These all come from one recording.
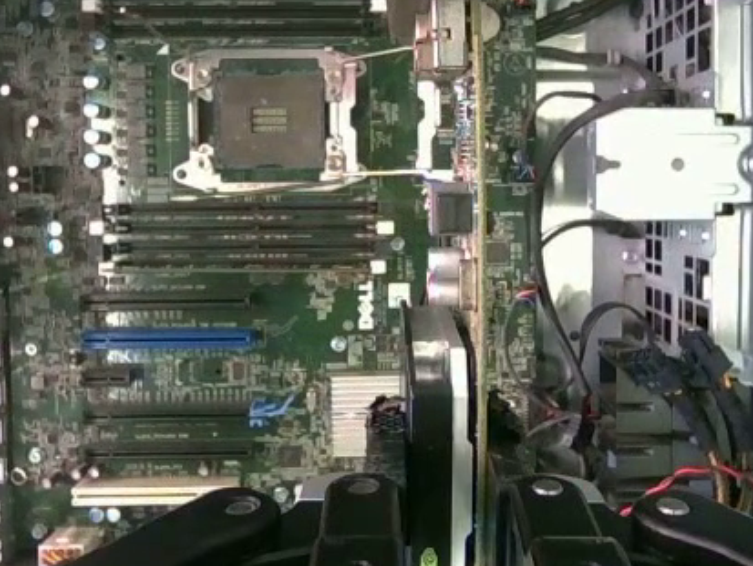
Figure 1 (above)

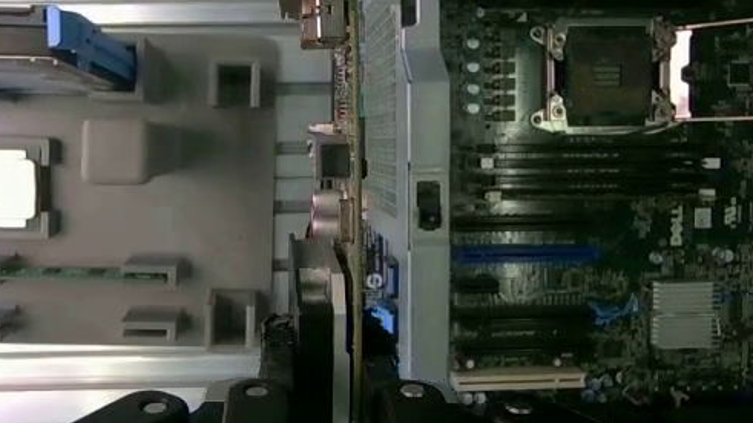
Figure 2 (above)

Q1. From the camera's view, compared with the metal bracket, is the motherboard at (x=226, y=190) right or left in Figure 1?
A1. left

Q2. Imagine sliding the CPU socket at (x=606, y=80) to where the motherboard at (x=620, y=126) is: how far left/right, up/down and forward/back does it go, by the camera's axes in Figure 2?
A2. right 1.0 cm, then down 3.0 cm, then forward 0.1 cm

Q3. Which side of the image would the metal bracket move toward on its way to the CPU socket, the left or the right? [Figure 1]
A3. left

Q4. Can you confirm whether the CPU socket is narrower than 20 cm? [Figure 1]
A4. yes

